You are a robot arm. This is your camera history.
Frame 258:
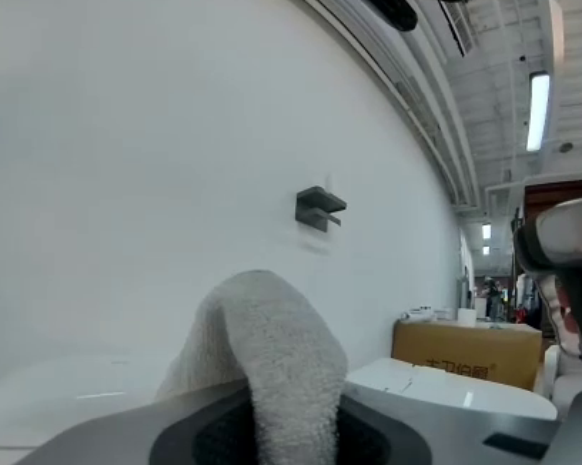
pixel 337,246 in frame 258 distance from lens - 93.3 centimetres
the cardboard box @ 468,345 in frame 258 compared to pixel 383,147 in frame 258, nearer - the cardboard box @ 468,345 in frame 258
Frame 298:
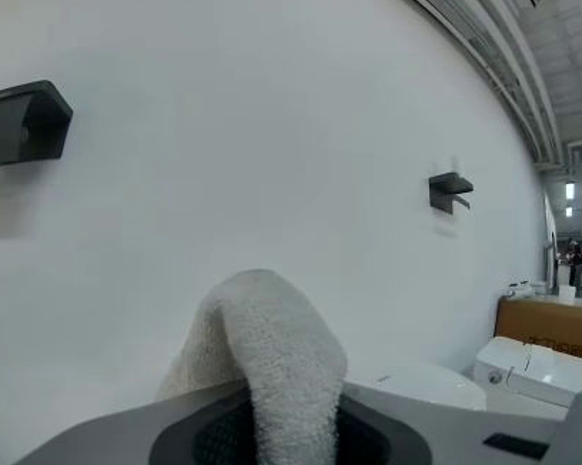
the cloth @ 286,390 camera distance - 5.8 centimetres
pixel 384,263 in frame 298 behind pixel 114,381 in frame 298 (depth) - 30.2 centimetres
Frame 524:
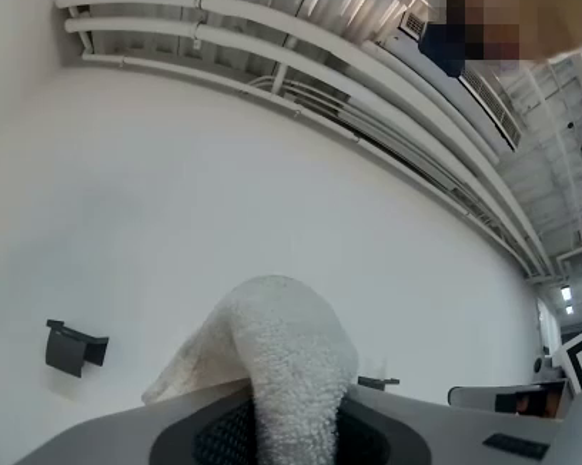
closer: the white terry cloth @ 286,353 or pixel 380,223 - the white terry cloth @ 286,353
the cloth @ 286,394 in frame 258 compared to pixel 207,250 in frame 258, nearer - the cloth @ 286,394 in frame 258
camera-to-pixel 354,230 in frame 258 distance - 104.7 centimetres
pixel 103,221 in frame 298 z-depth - 32.4 centimetres
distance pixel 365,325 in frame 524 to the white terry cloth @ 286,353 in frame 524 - 103.8 centimetres
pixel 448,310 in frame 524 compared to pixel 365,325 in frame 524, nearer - pixel 365,325 in frame 524
